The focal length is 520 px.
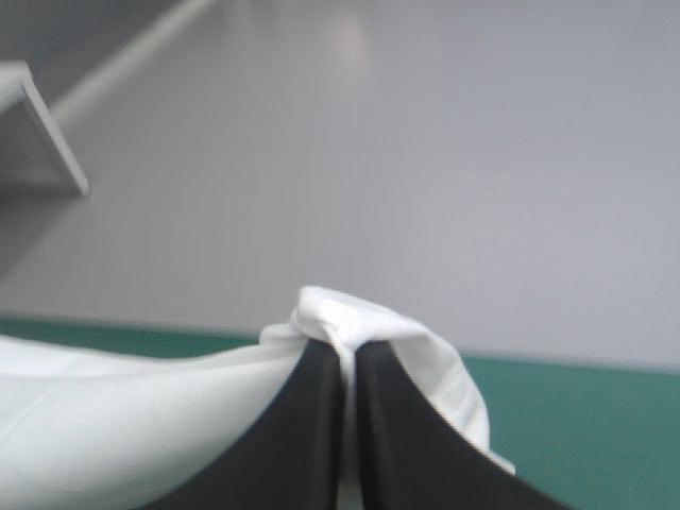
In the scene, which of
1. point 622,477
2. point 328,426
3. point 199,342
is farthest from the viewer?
point 199,342

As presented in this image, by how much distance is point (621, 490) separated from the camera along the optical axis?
41.6 cm

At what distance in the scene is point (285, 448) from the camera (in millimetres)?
74

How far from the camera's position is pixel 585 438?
451 millimetres

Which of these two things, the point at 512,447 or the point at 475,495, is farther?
the point at 512,447

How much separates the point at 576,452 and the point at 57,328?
55.3 cm

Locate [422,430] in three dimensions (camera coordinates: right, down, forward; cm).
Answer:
(1.2, 3.0, 7.8)

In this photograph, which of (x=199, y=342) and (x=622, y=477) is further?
(x=199, y=342)

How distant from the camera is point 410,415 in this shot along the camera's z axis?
0.08 metres

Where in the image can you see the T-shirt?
(160, 415)

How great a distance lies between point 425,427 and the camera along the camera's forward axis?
0.260 feet

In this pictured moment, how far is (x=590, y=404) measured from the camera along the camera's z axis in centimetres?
47.4

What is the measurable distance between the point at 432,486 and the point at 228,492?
0.080 ft

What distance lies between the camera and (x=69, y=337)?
59.9cm

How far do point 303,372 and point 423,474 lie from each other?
0.04 m

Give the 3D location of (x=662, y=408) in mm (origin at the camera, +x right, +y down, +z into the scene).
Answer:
(283, 156, 464)

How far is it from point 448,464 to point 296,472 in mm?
20

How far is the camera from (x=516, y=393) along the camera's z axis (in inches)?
19.29
